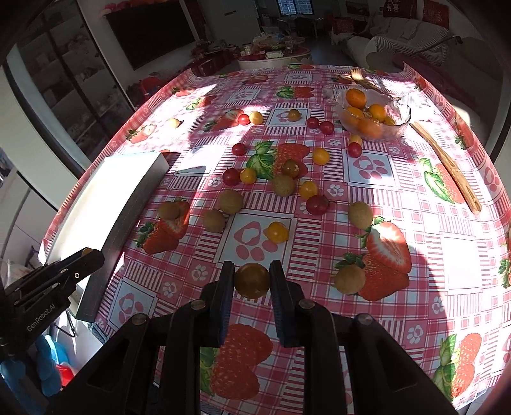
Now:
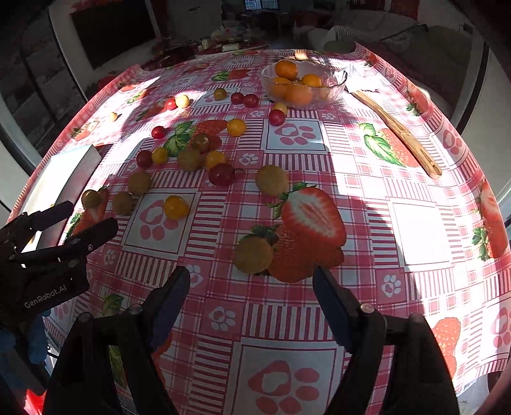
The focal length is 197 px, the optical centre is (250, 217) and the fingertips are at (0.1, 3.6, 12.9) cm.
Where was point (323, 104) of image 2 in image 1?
[391, 138]
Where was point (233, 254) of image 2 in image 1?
[332, 277]
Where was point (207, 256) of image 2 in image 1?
[307, 278]
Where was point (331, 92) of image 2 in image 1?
[400, 130]
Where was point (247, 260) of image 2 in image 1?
[347, 284]
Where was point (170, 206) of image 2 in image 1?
[273, 231]
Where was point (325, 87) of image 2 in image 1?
[395, 126]
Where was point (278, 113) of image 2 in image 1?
[356, 146]
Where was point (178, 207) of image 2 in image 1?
[281, 232]
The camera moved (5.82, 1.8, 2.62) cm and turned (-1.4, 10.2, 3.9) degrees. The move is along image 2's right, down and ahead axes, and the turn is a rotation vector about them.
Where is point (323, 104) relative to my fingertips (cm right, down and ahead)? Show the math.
Match in image 1: (391, 138)
Lens distortion: too large to triangulate
Estimated depth: about 21.1 cm
Right of the camera: about 9.4 cm
Down from the camera: about -14.7 cm
From the fingertips = (right, down, depth) - fingertips = (9.4, -14.7, 21.1) - (0.1, 3.6, 12.9) = (9.3, -18.3, 8.2) cm
Between the fingers? no
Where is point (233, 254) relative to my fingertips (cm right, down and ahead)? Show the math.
Match in image 1: (332, 277)
Lens distortion: too large to triangulate
Estimated depth: about 14.5 cm
Right of the camera = (x - centre x) * depth / focal length = (233 - 250) * 14.5 / 197 = -1.3 cm
Down from the camera = (y - centre y) * depth / focal length = (254 - 217) * 14.5 / 197 = 2.7 cm
From the fingertips = (right, down, depth) - fingertips = (-1.3, 2.7, 14.5) - (0.1, 3.6, 12.9) = (-1.4, -0.9, 1.6) cm
Between the fingers? no
